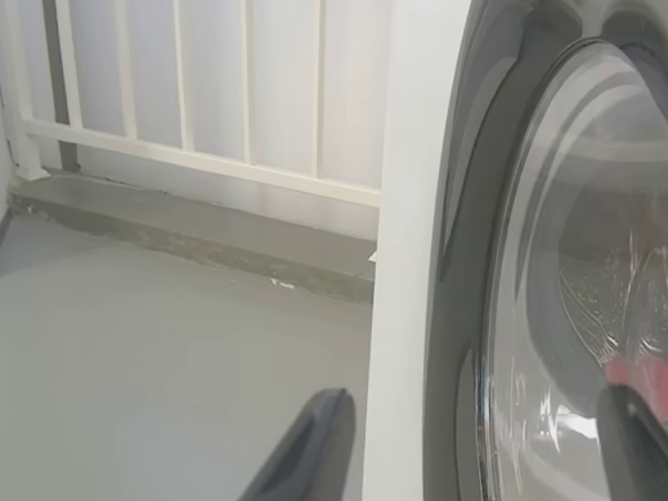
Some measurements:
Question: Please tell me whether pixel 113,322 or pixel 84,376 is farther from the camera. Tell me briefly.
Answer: Pixel 113,322 lies farther out.

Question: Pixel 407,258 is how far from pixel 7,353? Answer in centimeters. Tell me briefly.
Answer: Looks like 97.4 centimeters.

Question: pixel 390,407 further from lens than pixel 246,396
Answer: No

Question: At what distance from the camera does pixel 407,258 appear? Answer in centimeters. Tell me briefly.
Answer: Somewhere near 52.9 centimeters.

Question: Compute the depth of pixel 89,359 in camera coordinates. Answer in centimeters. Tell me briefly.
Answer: That's 121.4 centimeters.

